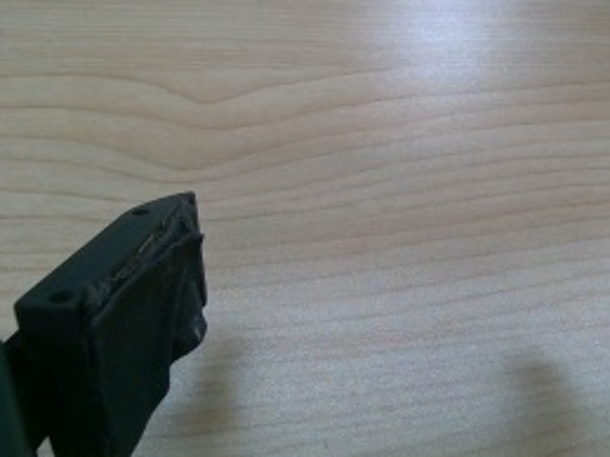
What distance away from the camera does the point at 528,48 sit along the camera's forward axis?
0.541ft

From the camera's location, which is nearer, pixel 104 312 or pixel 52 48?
pixel 104 312

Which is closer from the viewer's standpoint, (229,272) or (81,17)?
(229,272)

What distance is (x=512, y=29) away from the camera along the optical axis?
17.1 cm

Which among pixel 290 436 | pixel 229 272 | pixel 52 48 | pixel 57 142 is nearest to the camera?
pixel 290 436

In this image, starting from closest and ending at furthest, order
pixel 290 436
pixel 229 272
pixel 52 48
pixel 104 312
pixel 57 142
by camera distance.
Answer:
pixel 104 312 → pixel 290 436 → pixel 229 272 → pixel 57 142 → pixel 52 48

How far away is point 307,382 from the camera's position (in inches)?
4.25

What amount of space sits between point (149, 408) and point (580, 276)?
0.325 ft

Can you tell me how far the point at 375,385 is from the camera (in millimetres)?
107

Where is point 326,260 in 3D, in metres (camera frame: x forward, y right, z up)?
(0.123, 0.005, -0.008)

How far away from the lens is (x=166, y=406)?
0.107 metres

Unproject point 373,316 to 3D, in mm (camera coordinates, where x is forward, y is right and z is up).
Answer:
(115, 16, -20)

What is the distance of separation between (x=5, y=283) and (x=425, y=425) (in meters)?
0.096

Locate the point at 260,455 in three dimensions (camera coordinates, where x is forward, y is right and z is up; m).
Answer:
(0.101, -0.008, -0.043)

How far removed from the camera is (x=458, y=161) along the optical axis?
0.139 metres

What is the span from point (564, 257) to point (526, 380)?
1.35 inches

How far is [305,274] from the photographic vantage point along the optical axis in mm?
122

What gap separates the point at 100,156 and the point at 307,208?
0.057 meters

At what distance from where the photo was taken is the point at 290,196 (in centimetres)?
13.4

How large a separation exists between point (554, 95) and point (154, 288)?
135 mm

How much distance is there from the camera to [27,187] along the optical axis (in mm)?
137

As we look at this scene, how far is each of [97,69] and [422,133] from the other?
99 mm

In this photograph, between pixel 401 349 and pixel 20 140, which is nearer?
pixel 401 349
